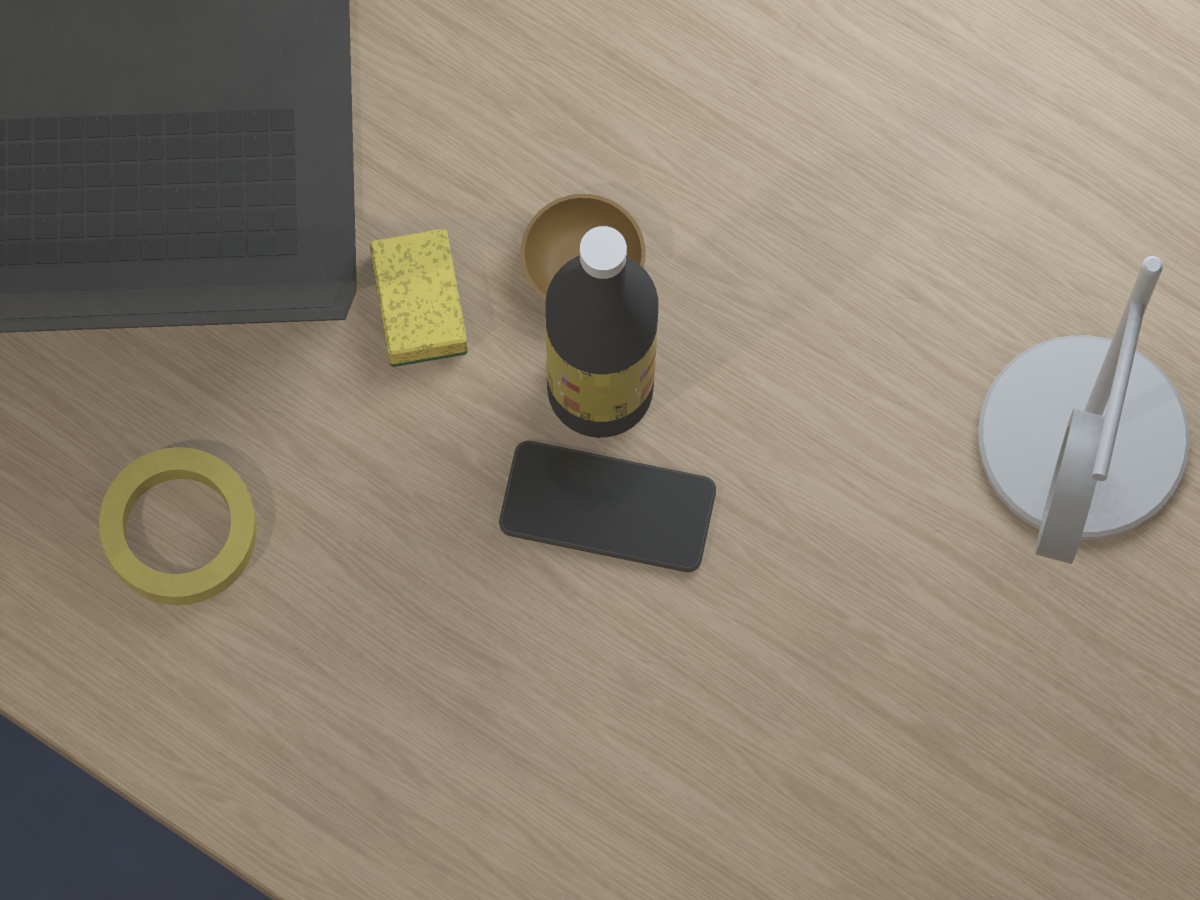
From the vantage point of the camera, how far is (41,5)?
3.087 meters

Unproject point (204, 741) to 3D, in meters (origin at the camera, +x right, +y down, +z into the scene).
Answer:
(-0.275, 0.202, 2.945)

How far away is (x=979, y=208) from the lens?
10.039 ft

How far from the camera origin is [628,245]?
9.964 feet

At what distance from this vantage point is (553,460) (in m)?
2.996

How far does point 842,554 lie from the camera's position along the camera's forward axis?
2.986 metres

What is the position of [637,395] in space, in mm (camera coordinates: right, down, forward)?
(26, -38, 2945)

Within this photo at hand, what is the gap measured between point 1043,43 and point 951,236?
16.5 cm

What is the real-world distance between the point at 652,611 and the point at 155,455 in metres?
0.366

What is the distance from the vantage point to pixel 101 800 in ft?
12.159

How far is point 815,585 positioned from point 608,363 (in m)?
0.252

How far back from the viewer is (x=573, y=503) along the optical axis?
298.7 centimetres

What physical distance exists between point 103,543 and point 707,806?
0.459 m

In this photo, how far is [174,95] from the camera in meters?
3.068

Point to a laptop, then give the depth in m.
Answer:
[175, 163], 3.052 m
